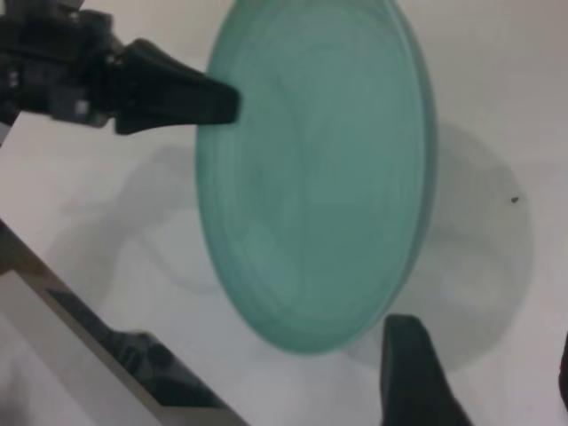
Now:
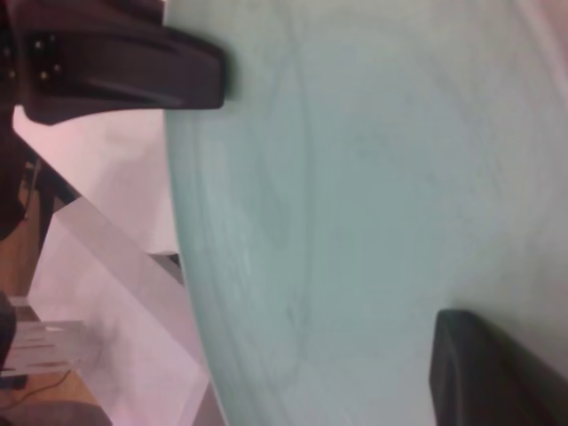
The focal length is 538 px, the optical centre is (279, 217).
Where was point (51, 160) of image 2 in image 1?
[20, 227]
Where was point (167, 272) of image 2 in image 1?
[94, 354]
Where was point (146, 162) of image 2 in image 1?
[128, 240]
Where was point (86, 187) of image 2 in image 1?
[57, 258]
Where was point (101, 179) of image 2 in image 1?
[75, 251]
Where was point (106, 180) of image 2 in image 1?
[81, 253]
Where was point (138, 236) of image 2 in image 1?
[109, 309]
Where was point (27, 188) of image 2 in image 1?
out of view
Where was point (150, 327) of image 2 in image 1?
[70, 411]
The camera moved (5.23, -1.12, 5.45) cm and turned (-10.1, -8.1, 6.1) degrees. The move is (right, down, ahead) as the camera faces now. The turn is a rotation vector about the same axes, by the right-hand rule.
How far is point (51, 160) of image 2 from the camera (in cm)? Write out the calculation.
Same point in image 1: (20, 227)
Lens distortion: small
Corrected for the turn = (20, 227) rotated by (10.1, 8.1, -6.1) degrees = (104, 156)
Shift in x = 104 - 51 = 53 px
Pixels from centre = 104 - 279 = -175 px
Depth = (focal length * move right - pixels from centre * move ahead) / shift = (538 * 5.23 - (-175) * 5.45) / 53 = (2813.74 - (-953.75)) / 53 = 3767.49 / 53 = 71.1 cm
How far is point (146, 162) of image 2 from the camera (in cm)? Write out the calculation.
Same point in image 1: (128, 240)
Lens distortion: small
Corrected for the turn = (128, 240) rotated by (10.1, 8.1, -6.1) degrees = (205, 157)
Shift in x = 205 - 146 = 59 px
Pixels from centre = 205 - 279 = -74 px
Depth = (focal length * move right - pixels from centre * move ahead) / shift = (538 * 5.23 - (-74) * 5.45) / 59 = (2813.74 - (-403.3)) / 59 = 3217.04 / 59 = 54.5 cm
